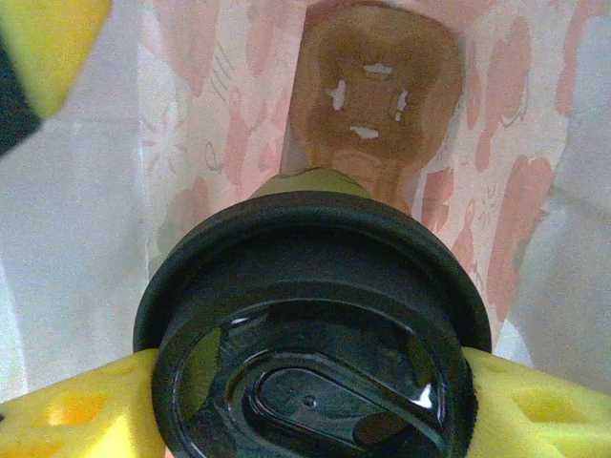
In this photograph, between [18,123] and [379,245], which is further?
[379,245]

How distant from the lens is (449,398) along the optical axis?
0.075m

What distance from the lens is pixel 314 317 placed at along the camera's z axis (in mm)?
74

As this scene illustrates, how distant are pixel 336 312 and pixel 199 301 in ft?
0.089

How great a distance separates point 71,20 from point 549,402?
0.352 ft

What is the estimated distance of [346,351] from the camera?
0.075 meters

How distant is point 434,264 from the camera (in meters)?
0.082

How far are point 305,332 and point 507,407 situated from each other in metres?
0.038

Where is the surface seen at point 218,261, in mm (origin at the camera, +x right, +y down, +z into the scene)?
(-18, 7, 80)

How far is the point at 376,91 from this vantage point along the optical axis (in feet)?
0.894

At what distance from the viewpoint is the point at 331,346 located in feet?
0.246

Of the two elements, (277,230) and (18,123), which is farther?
(277,230)

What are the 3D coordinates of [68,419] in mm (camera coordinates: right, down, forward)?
(-45, 36, 71)

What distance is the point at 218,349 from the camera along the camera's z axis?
0.246 ft

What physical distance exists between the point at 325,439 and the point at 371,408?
0.014m

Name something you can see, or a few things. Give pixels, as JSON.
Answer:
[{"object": "pulp carrier", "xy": [377, 86]}]

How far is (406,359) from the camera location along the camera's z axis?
0.248 feet
